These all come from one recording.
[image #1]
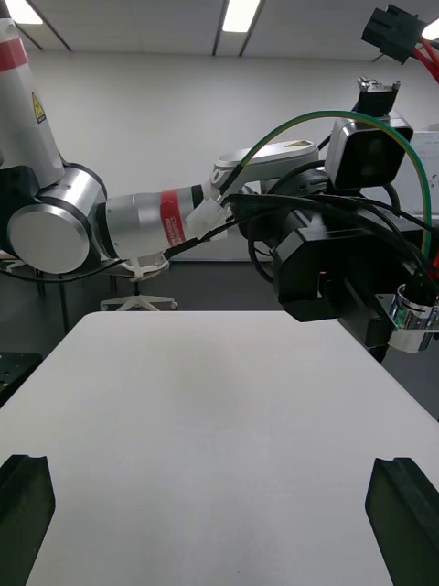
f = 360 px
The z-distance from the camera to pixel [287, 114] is four hundred seventy-three centimetres.
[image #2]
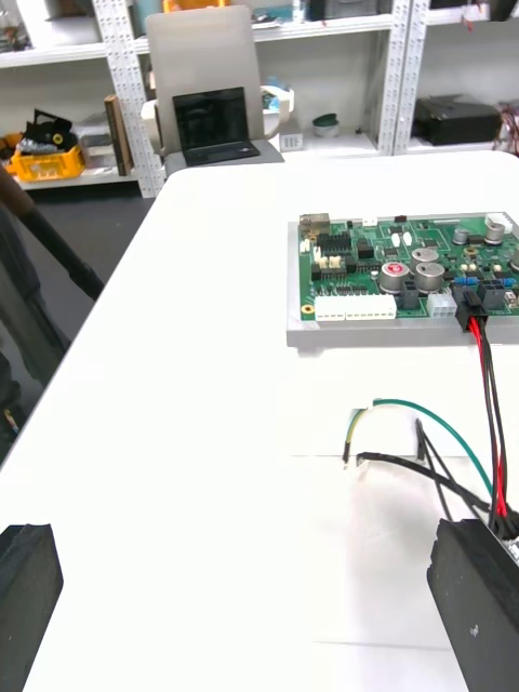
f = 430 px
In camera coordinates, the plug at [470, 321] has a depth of twenty-six centimetres.
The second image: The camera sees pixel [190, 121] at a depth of one hundred seventy-five centimetres.
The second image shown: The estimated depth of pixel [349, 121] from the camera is two hundred sixty-five centimetres.
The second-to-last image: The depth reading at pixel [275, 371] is seventy-three centimetres.
